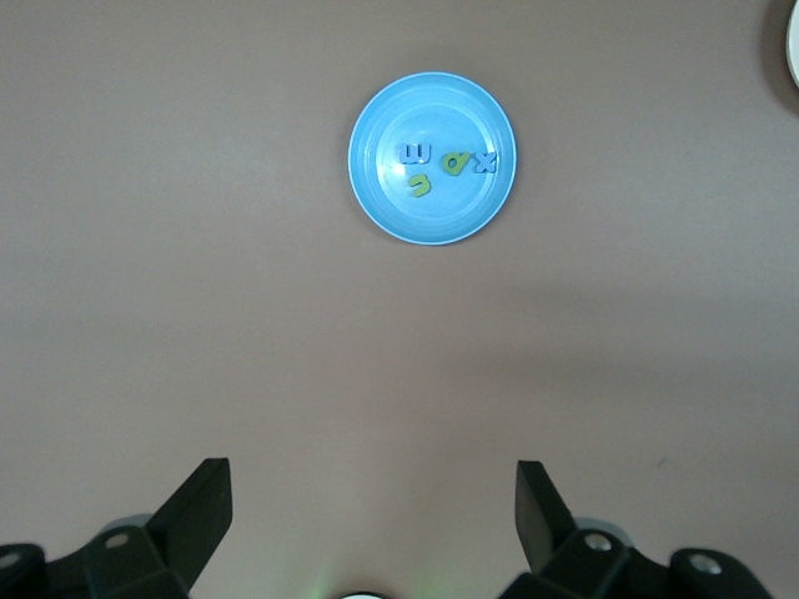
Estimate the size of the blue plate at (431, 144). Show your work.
Physical span ≈ 19.8 cm
Opposite edges: (432, 73), (432, 243)
Span in pixels = 243 - 73 = 170 px
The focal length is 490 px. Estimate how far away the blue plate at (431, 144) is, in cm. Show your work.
Depth = focal length * physical span / span in pixels = 490 * 19.8 / 170 = 57.1 cm
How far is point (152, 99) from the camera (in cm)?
59.5
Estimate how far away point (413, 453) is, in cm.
66.1
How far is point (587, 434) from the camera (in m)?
0.647
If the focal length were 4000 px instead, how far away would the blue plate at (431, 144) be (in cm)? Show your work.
Depth = focal length * physical span / span in pixels = 4000 * 19.8 / 170 = 465.9 cm
